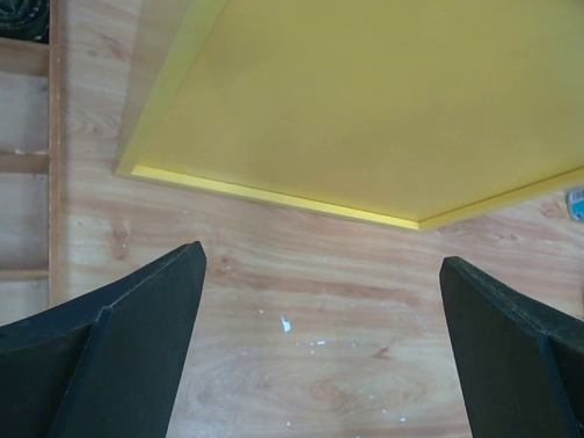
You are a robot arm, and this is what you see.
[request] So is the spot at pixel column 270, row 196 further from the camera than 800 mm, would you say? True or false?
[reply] false
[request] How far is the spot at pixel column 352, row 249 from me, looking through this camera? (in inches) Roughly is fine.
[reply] Approximately 19 in.
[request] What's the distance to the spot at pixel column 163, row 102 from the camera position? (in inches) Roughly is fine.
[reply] It's about 11 in away.
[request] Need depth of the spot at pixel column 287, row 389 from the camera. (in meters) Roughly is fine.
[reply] 0.42 m, roughly.
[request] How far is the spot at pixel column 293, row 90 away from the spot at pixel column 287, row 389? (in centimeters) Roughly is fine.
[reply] Just about 28 cm.
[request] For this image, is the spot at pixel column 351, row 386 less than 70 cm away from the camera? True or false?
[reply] true
